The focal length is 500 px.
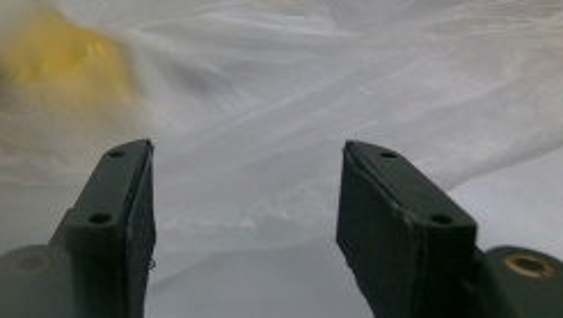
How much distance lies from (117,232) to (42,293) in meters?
0.014

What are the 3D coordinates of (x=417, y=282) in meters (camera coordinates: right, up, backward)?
(0.019, -0.018, -0.077)

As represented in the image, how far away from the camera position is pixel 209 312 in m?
0.223

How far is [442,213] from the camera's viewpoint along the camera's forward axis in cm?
7.9

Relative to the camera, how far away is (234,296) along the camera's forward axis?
0.749ft

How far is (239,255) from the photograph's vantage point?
0.245 meters

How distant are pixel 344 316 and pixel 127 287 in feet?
0.542

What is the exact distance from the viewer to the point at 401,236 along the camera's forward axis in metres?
0.080

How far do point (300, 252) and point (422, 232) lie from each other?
17.4 cm

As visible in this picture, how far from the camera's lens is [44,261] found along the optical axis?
6.7 centimetres

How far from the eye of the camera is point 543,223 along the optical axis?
0.845ft

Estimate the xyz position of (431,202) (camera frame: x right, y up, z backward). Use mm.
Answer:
(23, -7, -82)

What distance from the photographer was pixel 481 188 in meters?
0.273

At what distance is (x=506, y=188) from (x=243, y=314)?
150mm

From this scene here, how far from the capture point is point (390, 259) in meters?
0.084

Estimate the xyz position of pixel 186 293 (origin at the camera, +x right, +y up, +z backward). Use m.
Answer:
(-0.045, -0.063, -0.230)

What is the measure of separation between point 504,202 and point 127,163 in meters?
0.226

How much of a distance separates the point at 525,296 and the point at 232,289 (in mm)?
177
